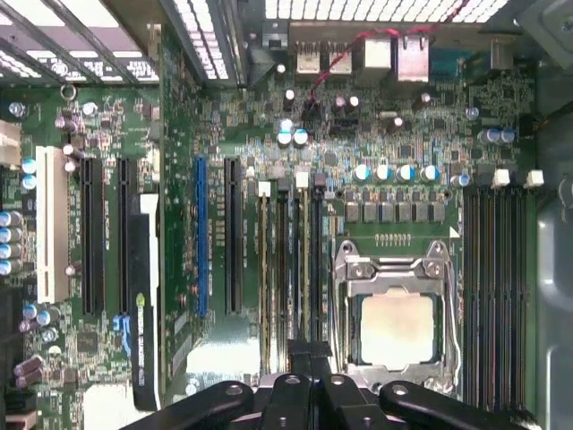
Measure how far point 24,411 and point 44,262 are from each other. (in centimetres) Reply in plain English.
The segment joining point 24,411 and point 44,262 has a length of 9.0 cm.

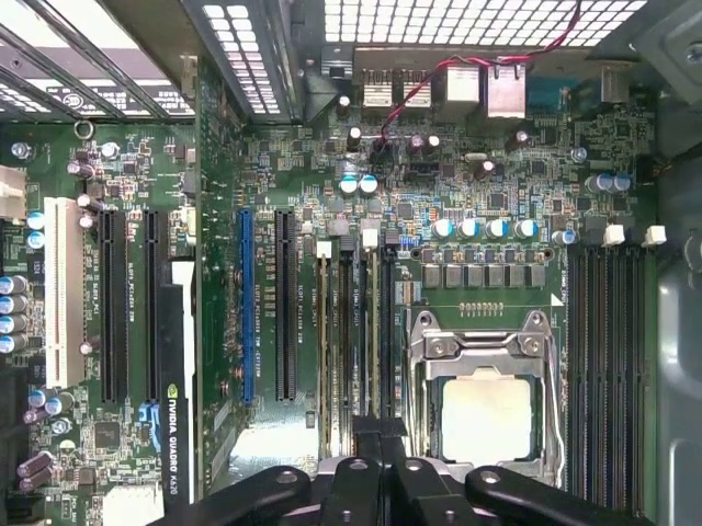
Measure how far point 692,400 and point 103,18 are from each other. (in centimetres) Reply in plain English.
The segment joining point 692,400 and point 103,18 has a length of 27.8 cm.

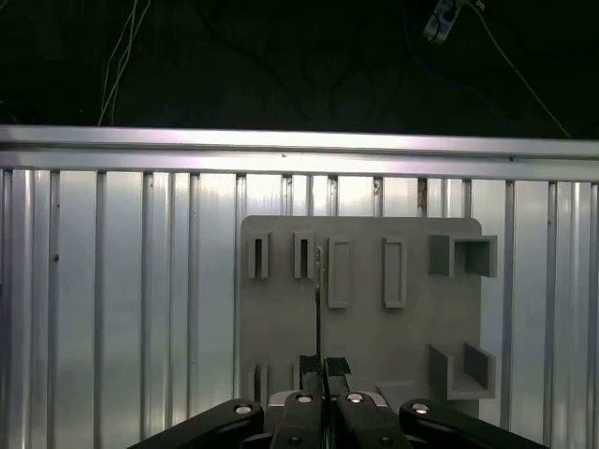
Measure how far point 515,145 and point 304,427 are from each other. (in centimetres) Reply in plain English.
The segment joining point 515,145 and point 304,427 has a length of 32.8 cm.

